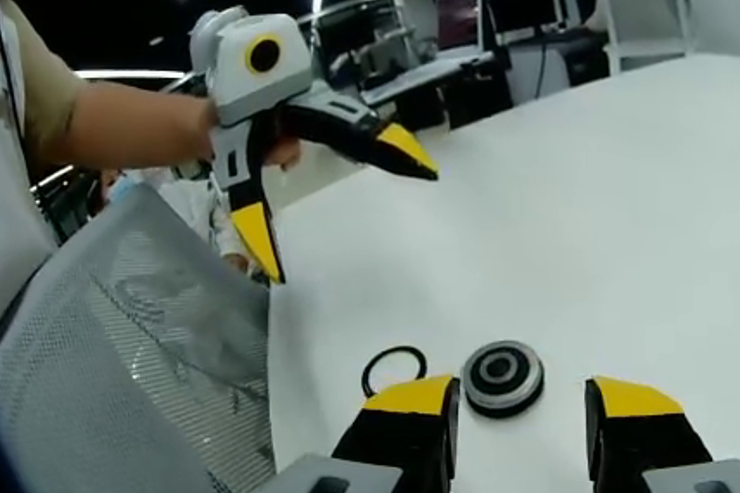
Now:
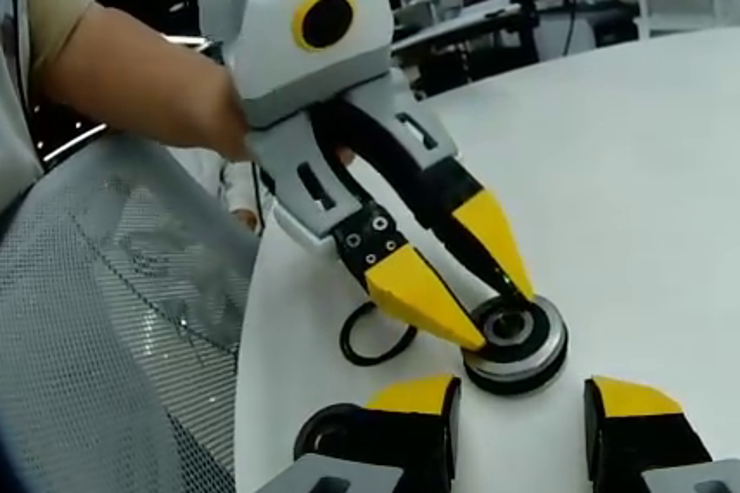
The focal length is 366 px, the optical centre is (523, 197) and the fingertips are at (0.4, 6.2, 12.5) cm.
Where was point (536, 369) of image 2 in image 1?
[521, 397]
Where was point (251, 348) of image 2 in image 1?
[277, 391]
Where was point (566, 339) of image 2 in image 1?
[542, 375]
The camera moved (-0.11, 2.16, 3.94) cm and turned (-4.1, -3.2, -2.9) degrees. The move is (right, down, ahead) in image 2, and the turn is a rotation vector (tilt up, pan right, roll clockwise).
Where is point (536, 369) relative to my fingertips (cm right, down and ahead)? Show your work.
Match in image 1: (521, 397)
Lens distortion: too large to triangulate
Depth by eye ≈ 12.1 cm
Right of the camera ≈ 0.5 cm
Down from the camera ≈ 6.1 cm
From the fingertips = (right, down, depth) - fingertips = (0.5, 6.1, 12.1) - (0.4, 6.2, 12.5) = (0.1, -0.1, -0.4) cm
Is that point where the fingertips would close? yes
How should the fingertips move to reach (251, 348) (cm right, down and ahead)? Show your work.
Match in image 1: (277, 391)
Lens distortion: large, but it has little effect on this depth
Without the rotation = (277, 391) rotated by (4.1, 3.2, 2.9) degrees = (305, 341)
Shift in x = 305 - 251 = 54 px
Pixels from centre = 305 - 523 = -218 px
Depth = (focal length · move right - pixels from centre · move ahead) / shift = (366 · (-0.11) - (-218) · 3.94) / 54 = (-40.26 - (-858.92)) / 54 = 818.66 / 54 = 15.2 cm
Right of the camera ≈ -15.4 cm
Down from the camera ≈ 8.6 cm
From the fingertips = (right, down, depth) - fingertips = (-15.4, 8.6, 15.2) - (0.4, 6.2, 12.5) = (-15.8, 2.4, 2.7) cm
Is that point where the fingertips would close? no
